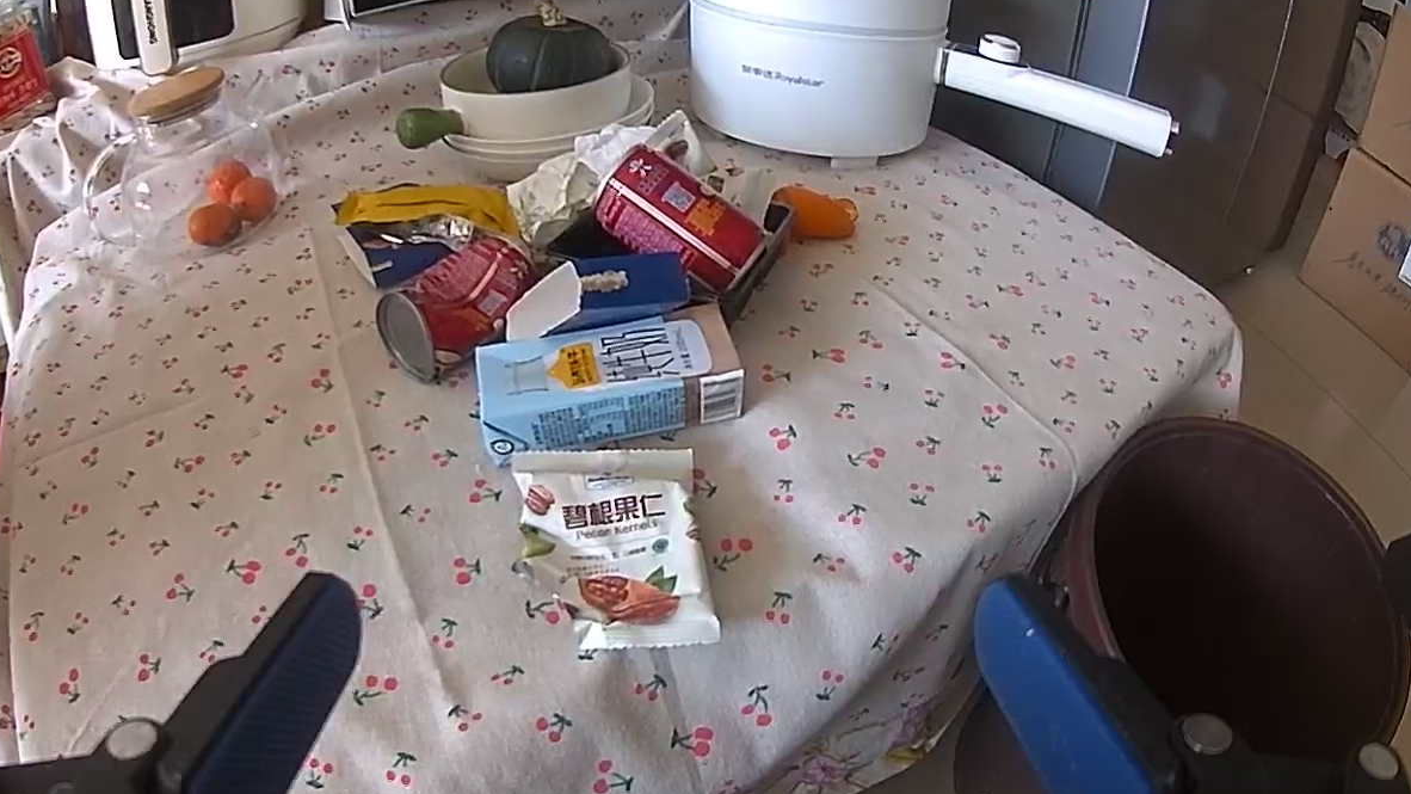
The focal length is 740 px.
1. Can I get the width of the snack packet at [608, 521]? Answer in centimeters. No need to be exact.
about 7 centimeters
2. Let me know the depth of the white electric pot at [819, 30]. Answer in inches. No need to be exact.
about 19 inches
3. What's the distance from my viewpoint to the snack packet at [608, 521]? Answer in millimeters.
about 296 millimeters
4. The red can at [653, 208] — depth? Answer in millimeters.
about 364 millimeters
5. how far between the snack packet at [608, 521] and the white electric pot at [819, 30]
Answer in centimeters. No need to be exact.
about 39 centimeters
